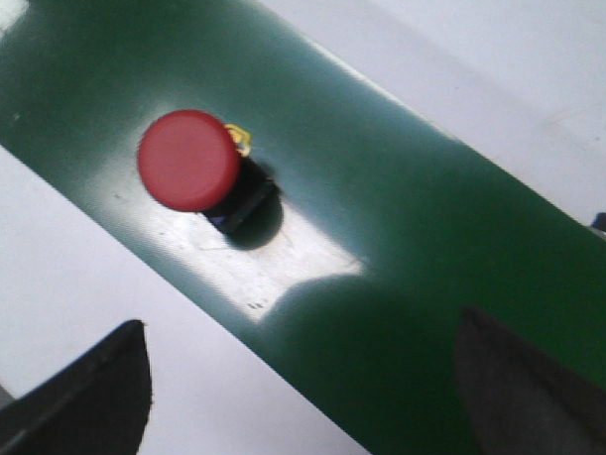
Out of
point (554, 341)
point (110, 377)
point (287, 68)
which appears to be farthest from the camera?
point (287, 68)

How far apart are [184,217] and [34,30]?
5.50 inches

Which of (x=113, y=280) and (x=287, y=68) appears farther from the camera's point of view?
(x=113, y=280)

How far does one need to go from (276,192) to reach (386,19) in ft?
0.540

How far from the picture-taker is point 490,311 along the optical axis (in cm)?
23.5

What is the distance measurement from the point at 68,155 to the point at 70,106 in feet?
0.090

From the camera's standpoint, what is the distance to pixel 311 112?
0.833 ft

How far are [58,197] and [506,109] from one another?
0.303m

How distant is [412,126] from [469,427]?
0.481 ft

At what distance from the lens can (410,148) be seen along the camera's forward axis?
24.8 centimetres

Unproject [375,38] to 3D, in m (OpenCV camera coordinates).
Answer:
(0.049, -0.128, 0.330)

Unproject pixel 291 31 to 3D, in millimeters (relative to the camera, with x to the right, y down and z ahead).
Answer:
(-6, -105, 261)

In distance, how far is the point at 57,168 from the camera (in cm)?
25.9

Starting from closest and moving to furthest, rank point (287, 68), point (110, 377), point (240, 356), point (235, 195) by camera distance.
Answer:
point (110, 377) → point (235, 195) → point (287, 68) → point (240, 356)

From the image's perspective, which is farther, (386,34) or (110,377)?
(386,34)

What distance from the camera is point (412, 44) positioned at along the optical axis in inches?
12.95

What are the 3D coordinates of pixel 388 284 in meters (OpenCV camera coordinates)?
(0.042, 0.028, 0.240)

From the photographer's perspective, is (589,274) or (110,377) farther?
(589,274)

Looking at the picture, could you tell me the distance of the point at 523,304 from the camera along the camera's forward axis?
0.770 feet

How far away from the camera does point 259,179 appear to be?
0.225m

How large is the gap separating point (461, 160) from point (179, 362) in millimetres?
208

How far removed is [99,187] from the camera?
10.06 inches

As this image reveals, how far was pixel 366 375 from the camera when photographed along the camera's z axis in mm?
235
